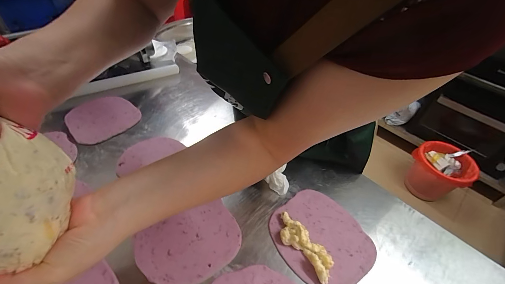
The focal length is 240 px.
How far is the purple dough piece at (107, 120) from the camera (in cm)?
53.7
